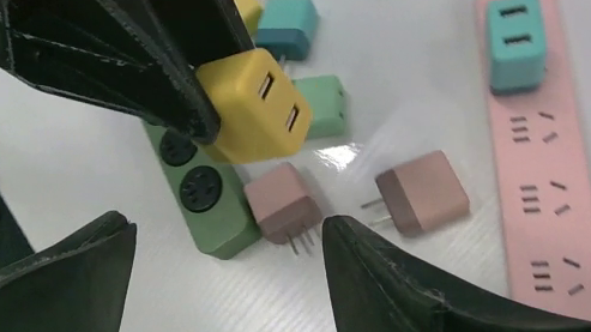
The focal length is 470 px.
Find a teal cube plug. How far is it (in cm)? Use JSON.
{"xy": [288, 25], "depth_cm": 37.0}
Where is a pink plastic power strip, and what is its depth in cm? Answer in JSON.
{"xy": [554, 245], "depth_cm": 24.9}
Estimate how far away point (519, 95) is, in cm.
27.9
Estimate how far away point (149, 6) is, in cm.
15.1
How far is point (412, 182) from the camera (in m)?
0.292
